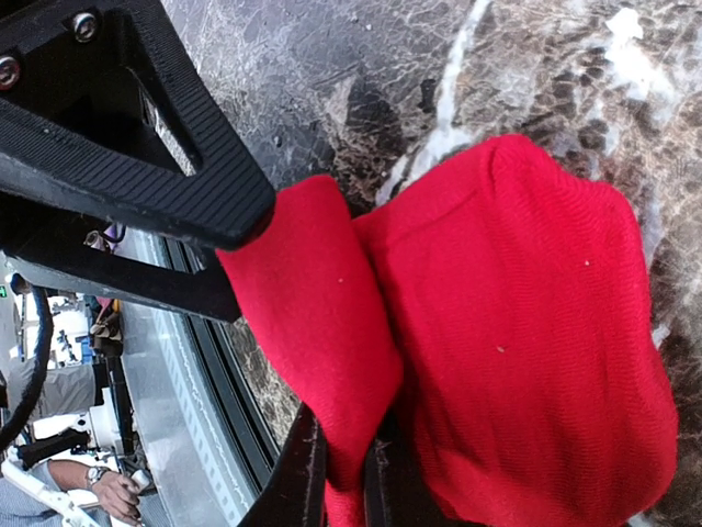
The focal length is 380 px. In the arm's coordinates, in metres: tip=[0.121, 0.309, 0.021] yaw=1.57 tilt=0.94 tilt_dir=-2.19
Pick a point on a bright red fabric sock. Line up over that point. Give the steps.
Bright red fabric sock: at (534, 406)
Going straight down, the gripper lands at: (396, 377)
Gap right in the picture ≈ 0.038 m
Gap up in the picture ≈ 0.006 m (measured in the arm's xy plane; from this camera angle, the point appears below the landing spot)
Picture right, in the arm's axes = (cos(yaw), sin(yaw)) = (cos(1.57), sin(1.57)) = (0.001, 1.000)
Picture up, in the arm's axes = (-sin(yaw), cos(yaw)) = (-1.000, 0.001)
Move = gap right × picture right + gap up × picture up = 0.038 × (0.001, 1.000) + 0.006 × (-1.000, 0.001) = (-0.006, 0.038) m
New position = tip + move = (0.121, 0.309) + (-0.006, 0.038) = (0.115, 0.347) m
Distance to move = √((-0.006)² + 0.038²) = 0.038 m
Lined up before moving (within 0.02 m)? 0.038 ≥ 0.02, so no
